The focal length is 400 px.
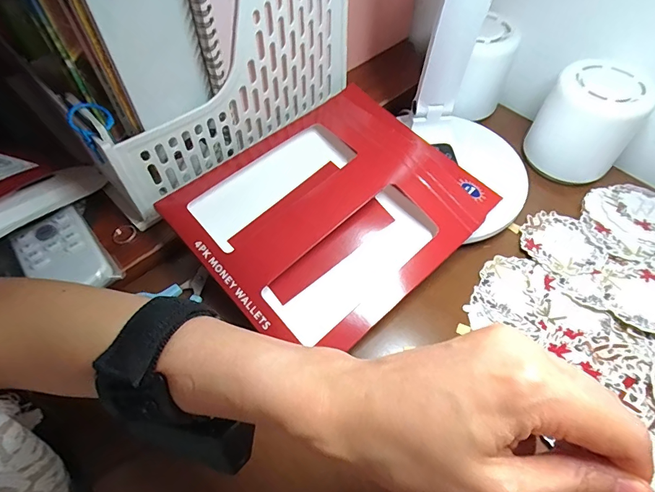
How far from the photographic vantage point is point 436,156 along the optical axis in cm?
39.0

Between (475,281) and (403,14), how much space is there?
372 millimetres

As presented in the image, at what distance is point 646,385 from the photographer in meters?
0.29

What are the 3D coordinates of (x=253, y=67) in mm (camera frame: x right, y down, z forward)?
(-62, -148, 337)

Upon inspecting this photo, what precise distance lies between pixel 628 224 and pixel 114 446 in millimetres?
467

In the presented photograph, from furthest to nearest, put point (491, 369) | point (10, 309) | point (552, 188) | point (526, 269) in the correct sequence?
point (552, 188)
point (526, 269)
point (10, 309)
point (491, 369)

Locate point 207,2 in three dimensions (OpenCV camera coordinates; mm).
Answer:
(-83, -167, 278)

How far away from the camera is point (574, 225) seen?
0.38m

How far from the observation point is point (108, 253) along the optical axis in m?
0.34

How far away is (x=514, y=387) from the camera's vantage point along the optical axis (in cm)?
13.8

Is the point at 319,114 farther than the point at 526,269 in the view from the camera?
Yes

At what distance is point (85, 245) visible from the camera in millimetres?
335

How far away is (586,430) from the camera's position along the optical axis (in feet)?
0.45

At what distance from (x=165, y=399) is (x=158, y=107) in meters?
0.23

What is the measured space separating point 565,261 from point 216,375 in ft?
1.04

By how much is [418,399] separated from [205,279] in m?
0.25

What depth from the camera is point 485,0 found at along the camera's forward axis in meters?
0.31

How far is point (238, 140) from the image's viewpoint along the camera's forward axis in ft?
1.25

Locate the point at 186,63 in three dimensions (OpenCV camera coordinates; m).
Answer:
(-0.110, -0.142, 0.315)

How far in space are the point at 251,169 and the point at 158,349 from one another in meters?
0.21

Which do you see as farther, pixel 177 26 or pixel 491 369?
pixel 177 26

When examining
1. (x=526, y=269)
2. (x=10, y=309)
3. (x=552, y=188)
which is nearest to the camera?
(x=10, y=309)

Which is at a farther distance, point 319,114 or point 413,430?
point 319,114
